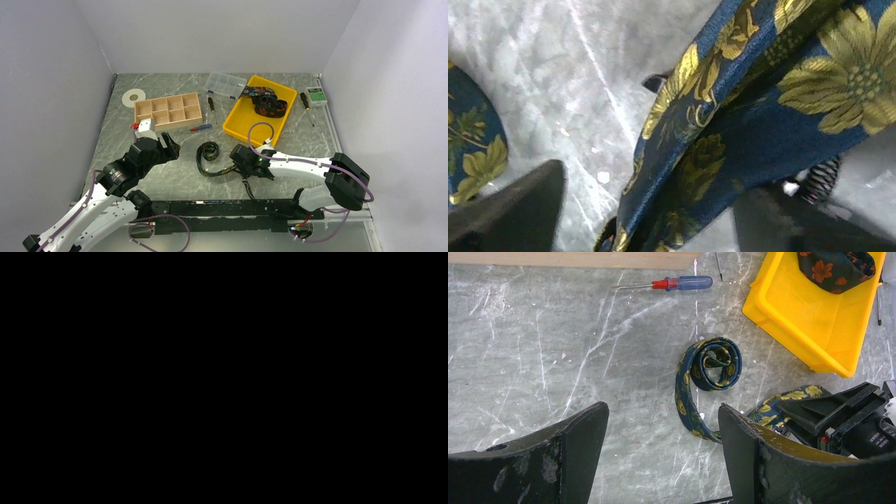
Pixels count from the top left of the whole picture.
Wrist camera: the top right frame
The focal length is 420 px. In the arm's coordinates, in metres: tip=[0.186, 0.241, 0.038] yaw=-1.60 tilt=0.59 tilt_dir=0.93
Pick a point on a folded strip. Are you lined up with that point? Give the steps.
Folded strip: pixel (827, 31)
Where the gripper would land: (683, 130)
Gap right in the picture: about 0.049 m
Gap up in the picture: about 0.058 m
Picture right, in the arm's axes = (cos(yaw), sin(yaw)) = (cos(-1.60), sin(-1.60)) = (-0.029, -1.000)
Picture up, in the arm's axes = (-sin(yaw), cos(yaw)) = (1.000, -0.029)
Move = gap right * picture right + gap up * picture up = 0.049 * (-0.029, -1.000) + 0.058 * (1.000, -0.029) = (0.057, -0.051) m
Target = tip + move = (0.186, 0.241) + (0.057, -0.051) = (0.243, 0.190) m
Distance to move = sqrt(0.057^2 + (-0.051)^2) = 0.076 m
Lined up (within 0.02 m)? 0.076 >= 0.02, so no
